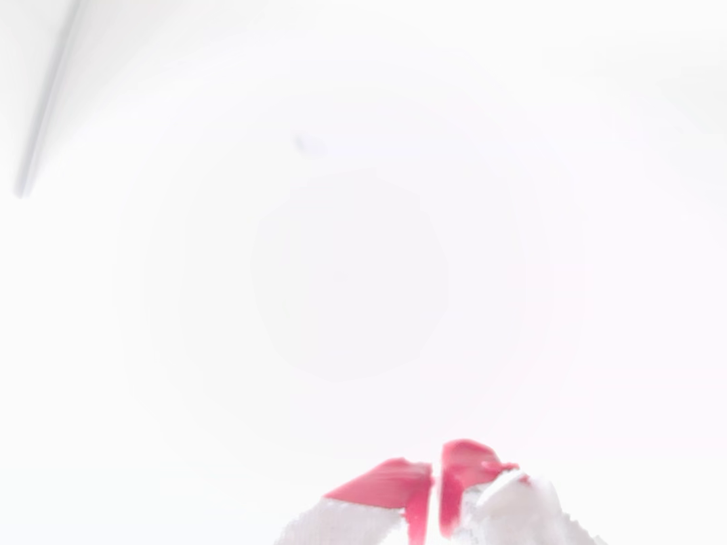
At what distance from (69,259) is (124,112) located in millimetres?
40

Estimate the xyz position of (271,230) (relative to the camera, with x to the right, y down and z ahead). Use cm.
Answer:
(-2.2, -1.0, 20.0)

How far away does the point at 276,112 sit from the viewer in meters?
0.203

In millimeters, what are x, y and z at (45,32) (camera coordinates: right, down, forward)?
(-86, -66, 203)

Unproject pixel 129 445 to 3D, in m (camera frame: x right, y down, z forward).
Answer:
(-0.058, 0.042, 0.197)

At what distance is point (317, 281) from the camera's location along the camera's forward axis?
20.0 centimetres

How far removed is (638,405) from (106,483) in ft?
0.438

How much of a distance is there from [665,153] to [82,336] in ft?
0.506

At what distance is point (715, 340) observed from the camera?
0.640 ft

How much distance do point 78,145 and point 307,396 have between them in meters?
0.087

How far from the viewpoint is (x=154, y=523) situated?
0.640 ft

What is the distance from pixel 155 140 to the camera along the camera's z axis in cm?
20.3

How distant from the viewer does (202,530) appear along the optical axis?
0.640ft

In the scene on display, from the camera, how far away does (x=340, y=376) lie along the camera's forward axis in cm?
19.9

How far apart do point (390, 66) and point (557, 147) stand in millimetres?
47

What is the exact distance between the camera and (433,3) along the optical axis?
20.9cm

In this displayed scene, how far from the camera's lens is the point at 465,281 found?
20.0 centimetres

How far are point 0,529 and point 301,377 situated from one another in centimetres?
9.2
